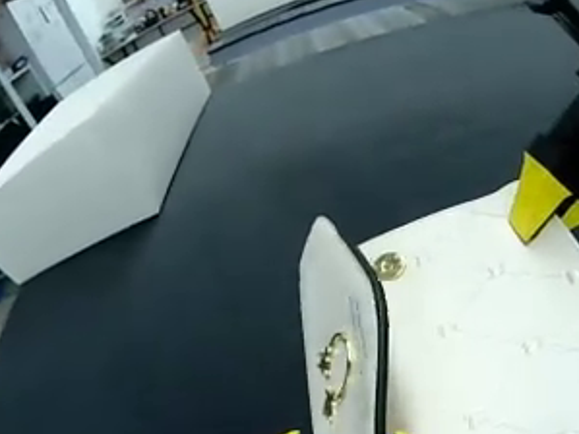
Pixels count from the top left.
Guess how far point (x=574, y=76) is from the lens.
Roughly 39.6 cm.
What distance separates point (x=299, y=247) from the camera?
Somewhere near 34.0 cm.
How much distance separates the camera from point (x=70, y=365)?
I'd say 35.4 cm.
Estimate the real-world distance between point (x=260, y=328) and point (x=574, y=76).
Estimated: 46.1 cm.
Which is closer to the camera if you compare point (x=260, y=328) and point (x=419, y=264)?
Point (x=419, y=264), it seems.
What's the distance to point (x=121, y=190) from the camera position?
About 46.1 cm from the camera.
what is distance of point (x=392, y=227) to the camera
Looks like 31.5 cm.
